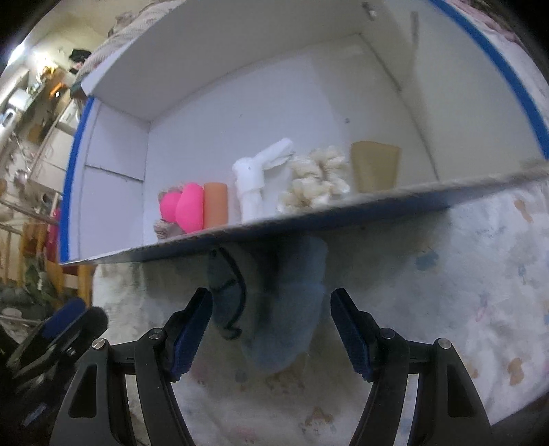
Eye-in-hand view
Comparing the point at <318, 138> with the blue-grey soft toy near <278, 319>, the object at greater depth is the point at <318, 138>.
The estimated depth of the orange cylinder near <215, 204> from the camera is 17.5 centimetres.
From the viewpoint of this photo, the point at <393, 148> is 12.5 centimetres away.
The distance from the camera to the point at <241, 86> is 19.3 centimetres.
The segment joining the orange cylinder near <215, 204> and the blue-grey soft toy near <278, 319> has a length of 11.0 centimetres.
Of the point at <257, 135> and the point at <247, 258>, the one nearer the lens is the point at <247, 258>.
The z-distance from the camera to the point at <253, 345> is 11.7 centimetres.
